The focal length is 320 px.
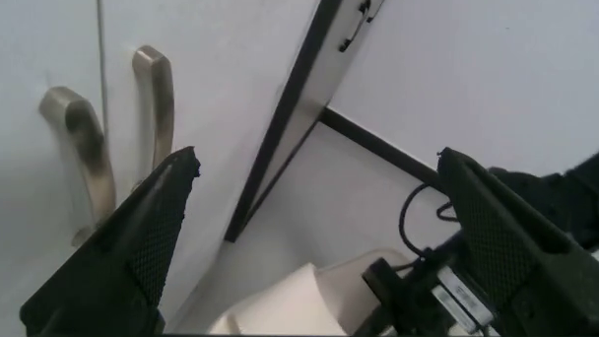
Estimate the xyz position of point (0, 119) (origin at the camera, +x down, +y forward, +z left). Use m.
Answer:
(-0.018, 0.114, 0.110)

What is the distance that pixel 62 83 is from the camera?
13.5 centimetres

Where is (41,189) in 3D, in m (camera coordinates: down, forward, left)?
(0.010, 0.140, 0.116)

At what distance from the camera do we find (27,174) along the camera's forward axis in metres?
0.130

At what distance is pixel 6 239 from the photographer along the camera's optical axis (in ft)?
0.430

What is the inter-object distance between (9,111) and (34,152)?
0.83 inches

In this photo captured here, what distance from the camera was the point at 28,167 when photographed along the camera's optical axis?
13.0 centimetres

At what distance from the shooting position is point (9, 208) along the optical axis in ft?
0.419

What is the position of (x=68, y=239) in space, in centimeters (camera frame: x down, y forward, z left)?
(3.9, 17.0, 12.6)

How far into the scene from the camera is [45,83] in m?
0.128

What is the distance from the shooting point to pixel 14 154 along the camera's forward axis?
0.122 meters

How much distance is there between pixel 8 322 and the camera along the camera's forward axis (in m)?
0.150

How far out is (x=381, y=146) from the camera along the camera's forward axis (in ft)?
3.851
